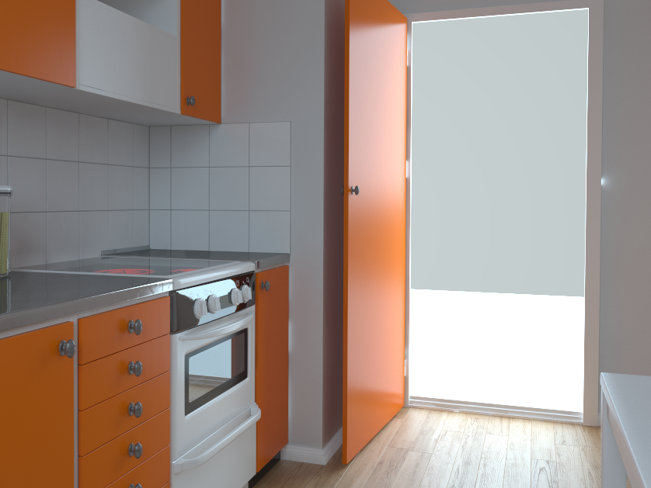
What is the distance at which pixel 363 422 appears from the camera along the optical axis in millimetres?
3022

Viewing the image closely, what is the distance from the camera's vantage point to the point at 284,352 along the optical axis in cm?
284

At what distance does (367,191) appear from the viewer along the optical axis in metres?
3.00

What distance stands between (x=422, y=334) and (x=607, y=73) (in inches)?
326

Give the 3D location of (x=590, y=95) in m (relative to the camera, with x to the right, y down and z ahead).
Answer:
(1.27, -0.72, 3.32)

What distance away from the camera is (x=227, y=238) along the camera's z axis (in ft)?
9.66

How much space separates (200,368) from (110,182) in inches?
40.3

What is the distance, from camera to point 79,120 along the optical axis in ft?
8.38

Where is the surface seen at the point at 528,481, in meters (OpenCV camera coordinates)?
(0.78, 0.92, 2.74)

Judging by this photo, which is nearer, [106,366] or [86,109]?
[106,366]

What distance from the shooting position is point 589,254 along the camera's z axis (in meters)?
3.37

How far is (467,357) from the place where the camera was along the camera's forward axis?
9.70m

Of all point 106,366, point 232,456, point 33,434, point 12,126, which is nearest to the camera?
point 33,434

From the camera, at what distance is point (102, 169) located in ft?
8.86

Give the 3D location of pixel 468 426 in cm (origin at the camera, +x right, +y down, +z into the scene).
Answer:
(69, 88, 338)

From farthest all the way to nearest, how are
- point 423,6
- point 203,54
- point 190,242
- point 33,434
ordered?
point 423,6
point 190,242
point 203,54
point 33,434

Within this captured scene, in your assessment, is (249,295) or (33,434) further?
(249,295)

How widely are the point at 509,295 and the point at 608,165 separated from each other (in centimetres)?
1313

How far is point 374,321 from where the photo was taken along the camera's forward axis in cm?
314

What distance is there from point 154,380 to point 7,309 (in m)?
0.57

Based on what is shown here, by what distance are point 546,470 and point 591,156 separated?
1.47 m

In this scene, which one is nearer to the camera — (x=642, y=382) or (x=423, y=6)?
(x=642, y=382)

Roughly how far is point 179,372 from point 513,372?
754cm
